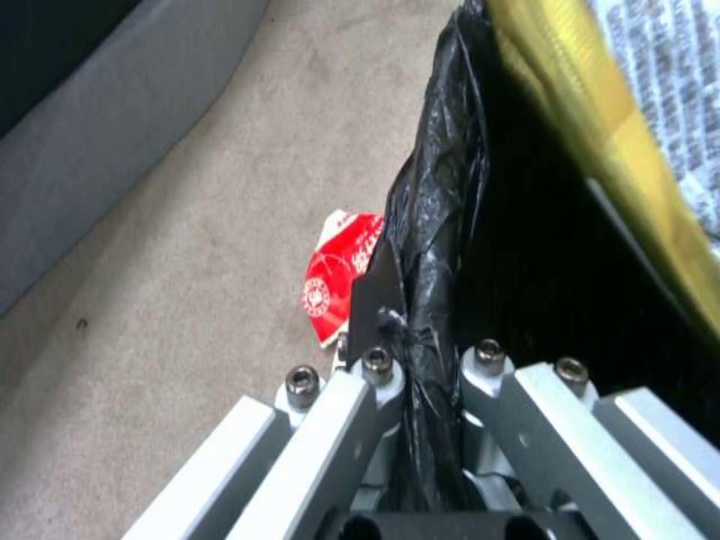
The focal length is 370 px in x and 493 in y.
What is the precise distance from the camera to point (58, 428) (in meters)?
0.491

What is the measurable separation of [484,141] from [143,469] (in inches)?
19.35

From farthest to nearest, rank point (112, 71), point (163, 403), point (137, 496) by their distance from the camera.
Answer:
1. point (112, 71)
2. point (163, 403)
3. point (137, 496)

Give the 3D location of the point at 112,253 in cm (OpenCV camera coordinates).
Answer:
(-42.6, -2.7, 62.6)

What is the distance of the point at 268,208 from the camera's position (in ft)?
2.043

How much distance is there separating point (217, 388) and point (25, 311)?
1.240 feet

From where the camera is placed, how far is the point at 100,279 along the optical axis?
0.604m

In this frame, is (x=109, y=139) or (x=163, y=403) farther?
(x=109, y=139)

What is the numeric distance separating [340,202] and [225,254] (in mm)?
195

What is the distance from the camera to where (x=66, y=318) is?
1.887 ft

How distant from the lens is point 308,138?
693 mm

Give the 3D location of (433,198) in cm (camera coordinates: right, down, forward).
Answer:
(2.3, -1.8, 11.7)

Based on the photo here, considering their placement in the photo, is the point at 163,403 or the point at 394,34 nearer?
the point at 163,403

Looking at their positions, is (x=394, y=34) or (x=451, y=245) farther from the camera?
(x=394, y=34)

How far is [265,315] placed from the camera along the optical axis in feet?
1.721

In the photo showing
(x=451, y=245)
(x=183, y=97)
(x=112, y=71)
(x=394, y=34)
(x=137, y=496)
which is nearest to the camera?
(x=451, y=245)

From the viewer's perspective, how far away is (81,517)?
1.418 feet

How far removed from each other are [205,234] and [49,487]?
32.4 cm

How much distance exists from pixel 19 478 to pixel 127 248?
282 mm

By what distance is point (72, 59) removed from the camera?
0.520 meters

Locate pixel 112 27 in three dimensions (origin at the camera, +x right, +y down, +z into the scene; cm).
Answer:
(-38.4, -28.7, 56.2)

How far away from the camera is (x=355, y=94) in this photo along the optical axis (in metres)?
0.739

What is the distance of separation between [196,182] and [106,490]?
40.2 centimetres
